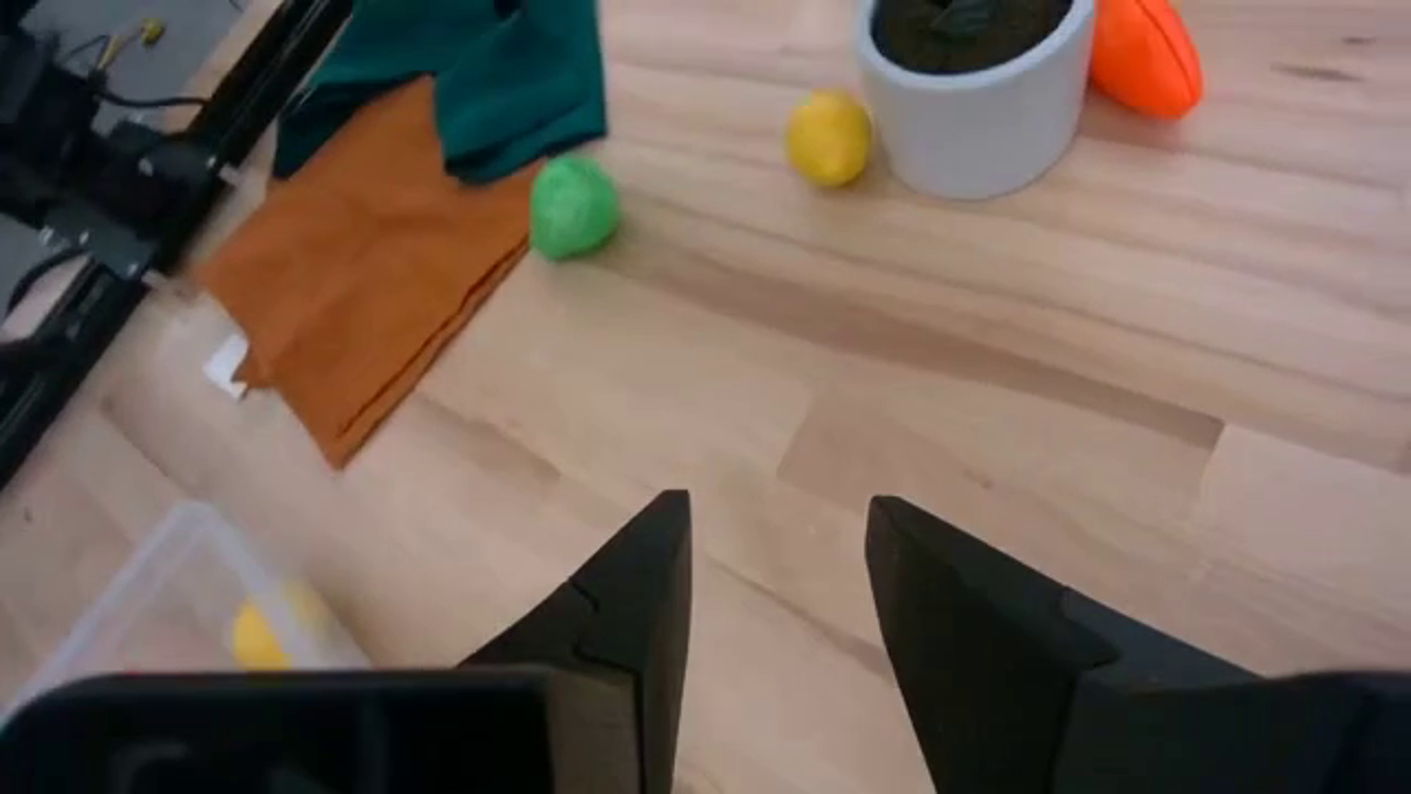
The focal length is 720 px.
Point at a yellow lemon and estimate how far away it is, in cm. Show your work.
Position in the image: (830, 124)
Endpoints: (828, 91), (828, 186)
Span in pixels = 186 - 91 = 95 px
True span: about 4.6 cm
Distance = focal length * true span / span in pixels = 720 * 4.6 / 95 = 34.9 cm
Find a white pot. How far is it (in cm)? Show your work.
Position in the image: (977, 129)
Endpoints: (867, 99), (1081, 99)
Span in pixels = 1081 - 867 = 214 px
True span: about 9.2 cm
Distance = focal length * true span / span in pixels = 720 * 9.2 / 214 = 31.0 cm
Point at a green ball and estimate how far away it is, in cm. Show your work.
Position in the image: (576, 208)
Endpoints: (575, 157), (575, 254)
Span in pixels = 254 - 157 = 97 px
True span: about 5.3 cm
Distance = focal length * true span / span in pixels = 720 * 5.3 / 97 = 39.3 cm
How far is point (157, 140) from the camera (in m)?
0.606
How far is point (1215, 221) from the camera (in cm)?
30.0
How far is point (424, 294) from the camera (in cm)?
45.9
